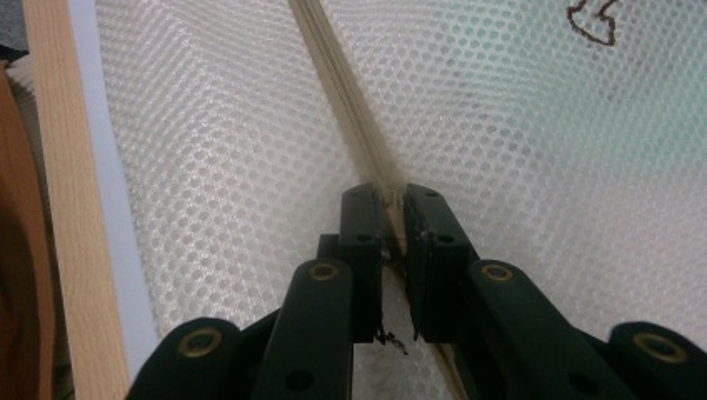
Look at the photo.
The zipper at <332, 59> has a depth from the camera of 13.9 cm.
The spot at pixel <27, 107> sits 18.9 cm from the camera.
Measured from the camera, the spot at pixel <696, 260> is 12.3 cm away.
